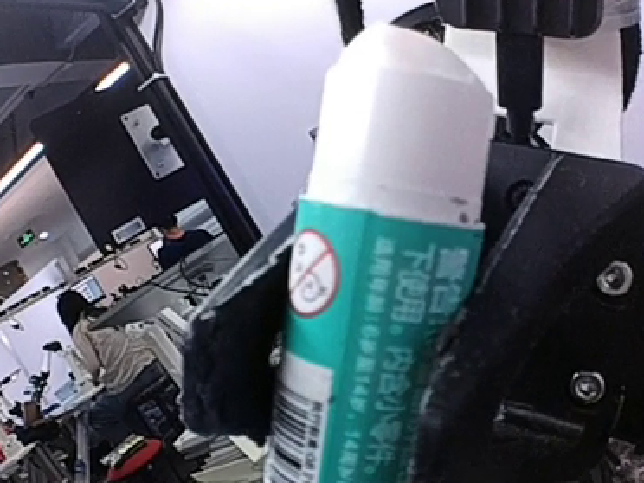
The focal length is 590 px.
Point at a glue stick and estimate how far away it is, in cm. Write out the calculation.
Pixel: (347, 414)
Edge pixels: (283, 338), (430, 361)
Apparent span = √((430 − 283)² + (361 − 338)²) = 149 px
Physical span ≈ 1.8 cm
Distance from the camera = focal length × physical span / apparent span = 590 × 1.8 / 149 = 7.1 cm
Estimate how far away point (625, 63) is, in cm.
12.4
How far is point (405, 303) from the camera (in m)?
0.066
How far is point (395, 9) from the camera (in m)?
0.587
